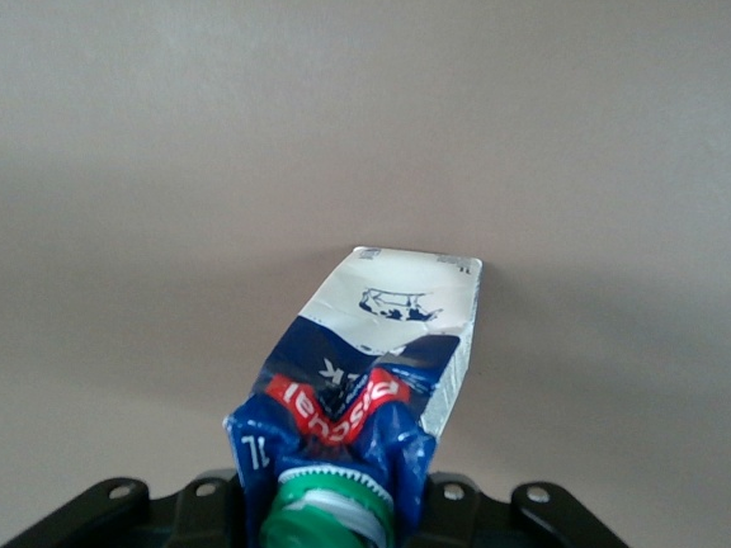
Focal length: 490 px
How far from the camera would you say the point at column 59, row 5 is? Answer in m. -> 0.288 meters.
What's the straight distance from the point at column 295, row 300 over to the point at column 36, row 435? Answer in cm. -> 22.2 centimeters.
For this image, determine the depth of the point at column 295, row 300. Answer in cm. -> 31.4 centimeters.
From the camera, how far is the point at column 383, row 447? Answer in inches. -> 4.4 inches.
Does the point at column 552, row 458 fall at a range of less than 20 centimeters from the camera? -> No.
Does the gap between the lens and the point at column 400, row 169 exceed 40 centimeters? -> No.
